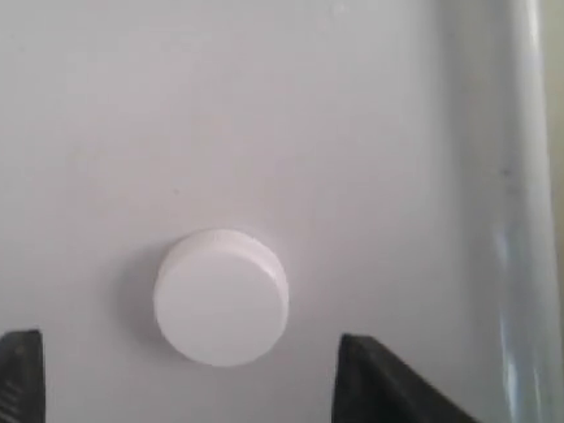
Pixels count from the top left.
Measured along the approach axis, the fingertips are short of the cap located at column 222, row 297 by 6.0 cm.
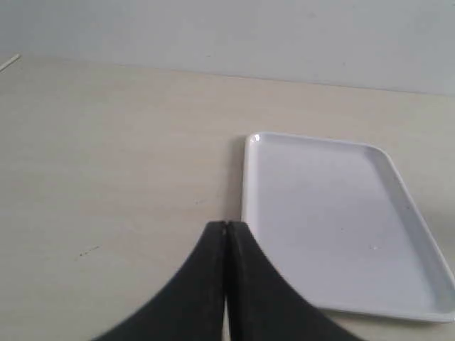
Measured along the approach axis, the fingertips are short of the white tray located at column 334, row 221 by 22.8 cm.
